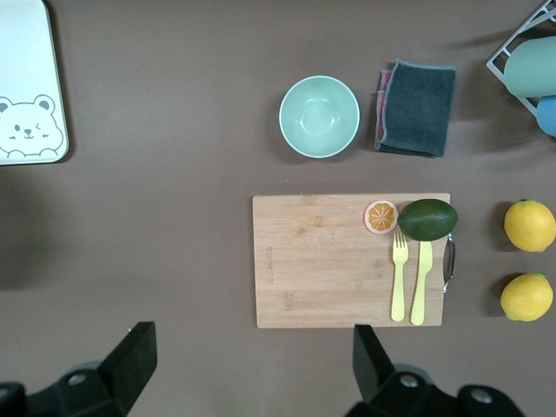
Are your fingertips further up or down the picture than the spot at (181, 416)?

up

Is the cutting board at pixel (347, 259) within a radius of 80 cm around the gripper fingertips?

yes

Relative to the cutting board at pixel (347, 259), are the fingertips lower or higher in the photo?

lower

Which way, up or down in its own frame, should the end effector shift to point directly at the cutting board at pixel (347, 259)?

down

